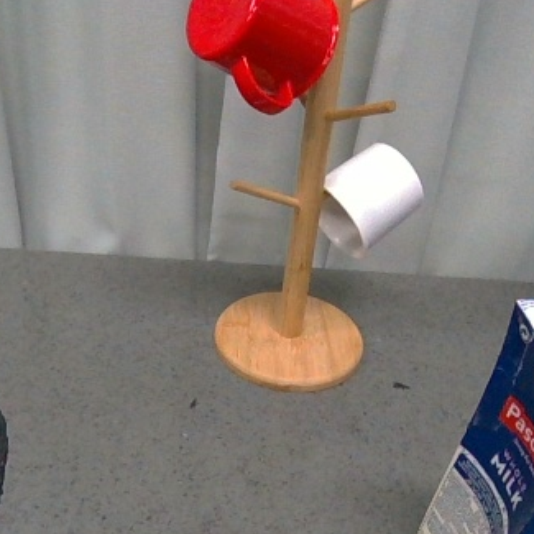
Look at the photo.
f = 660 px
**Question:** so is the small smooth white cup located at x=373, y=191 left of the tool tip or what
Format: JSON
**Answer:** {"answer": false}

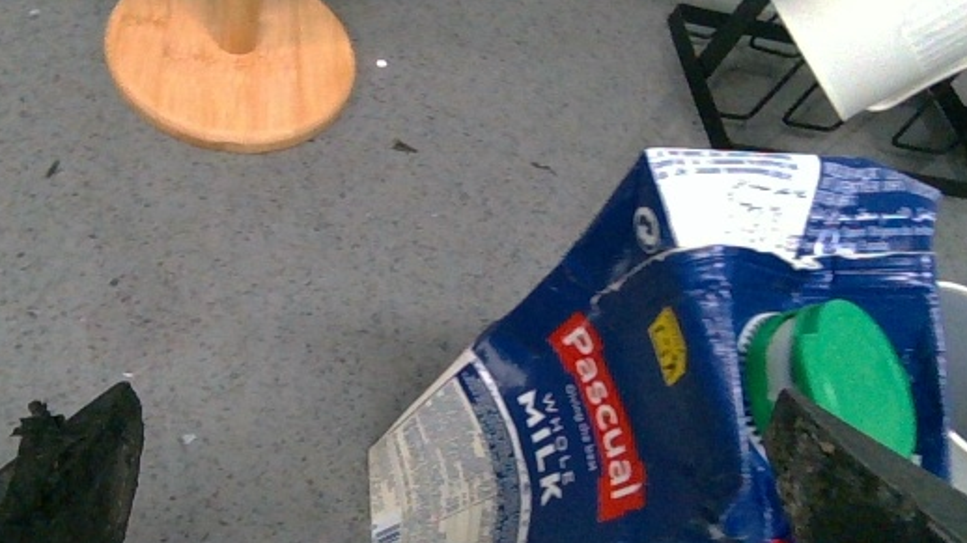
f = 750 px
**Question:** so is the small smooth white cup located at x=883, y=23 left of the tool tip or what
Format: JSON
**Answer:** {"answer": false}

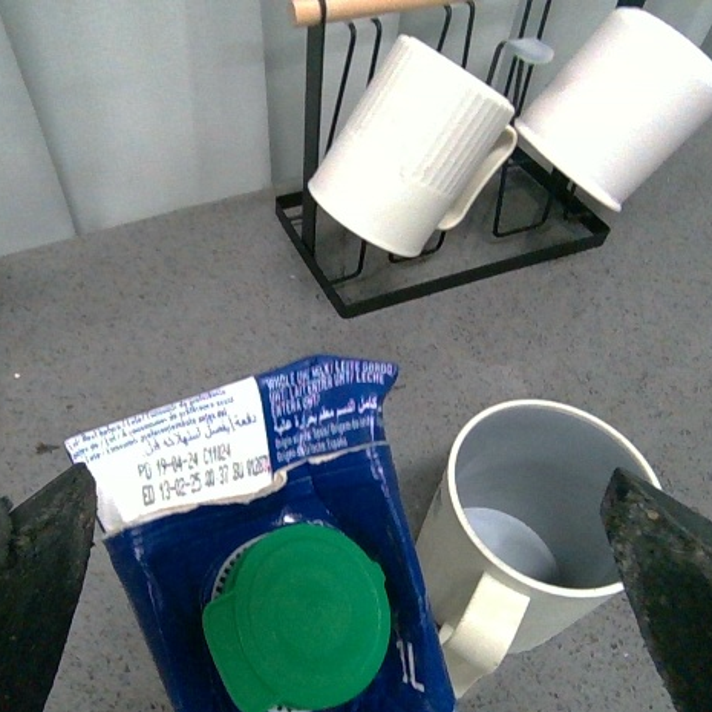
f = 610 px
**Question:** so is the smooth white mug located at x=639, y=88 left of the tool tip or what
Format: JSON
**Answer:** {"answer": false}

